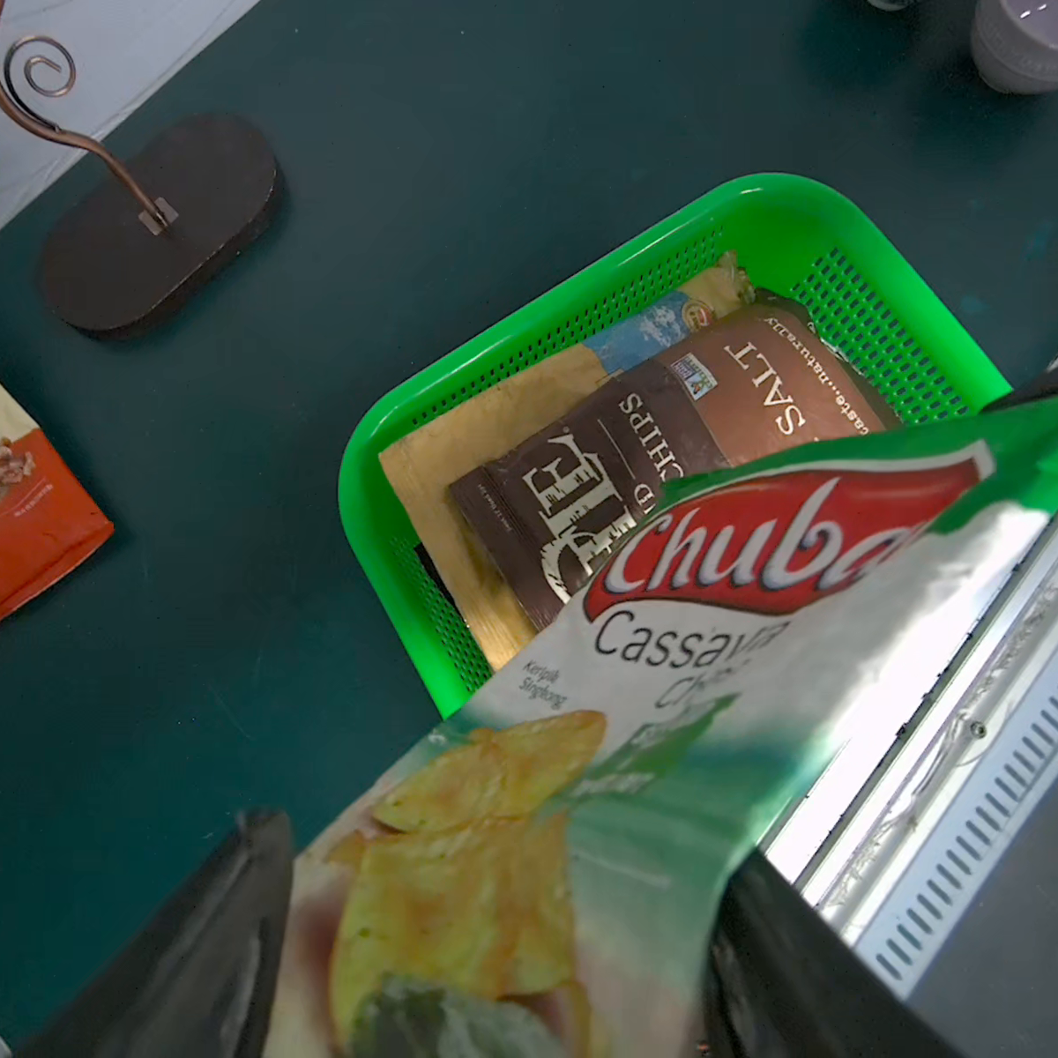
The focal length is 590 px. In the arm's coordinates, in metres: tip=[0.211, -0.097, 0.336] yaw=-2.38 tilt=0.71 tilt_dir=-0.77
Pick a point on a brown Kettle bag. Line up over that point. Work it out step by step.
Brown Kettle bag: at (657, 429)
Spot straight below the gripper: (488, 848)
Gap right in the image ~ 0.088 m
Gap up in the image ~ 0.146 m
Image right, in the arm's axes = (cos(yaw), sin(yaw)) = (cos(-2.38), sin(-2.38)) = (-0.724, -0.690)
Image up, in the arm's axes = (-sin(yaw), cos(yaw)) = (0.690, -0.724)
Move = gap right * image right + gap up * image up = 0.088 * (-0.724, -0.690) + 0.146 * (0.690, -0.724) = (0.037, -0.166) m
Target = tip + move = (0.211, -0.097) + (0.037, -0.166) = (0.248, -0.263) m
Distance to move = sqrt(0.037**2 + (-0.166)**2) = 0.170 m
Lined up before moving (within 0.02 m)? 0.170 >= 0.02, so no
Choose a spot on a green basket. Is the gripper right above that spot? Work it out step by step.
Green basket: at (366, 462)
Spot straight below the gripper: (488, 848)
Gap right in the image ~ -0.079 m
Gap up in the image ~ 0.139 m
Image right, in the arm's axes = (cos(yaw), sin(yaw)) = (cos(-2.38), sin(-2.38)) = (-0.724, -0.690)
Image up, in the arm's axes = (-sin(yaw), cos(yaw)) = (0.690, -0.724)
Move = gap right * image right + gap up * image up = -0.079 * (-0.724, -0.690) + 0.139 * (0.690, -0.724) = (0.153, -0.046) m
Target = tip + move = (0.211, -0.097) + (0.153, -0.046) = (0.364, -0.143) m
Distance to move = sqrt(0.153**2 + (-0.046)**2) = 0.160 m
Lined up (within 0.02 m)? 0.160 >= 0.02, so no
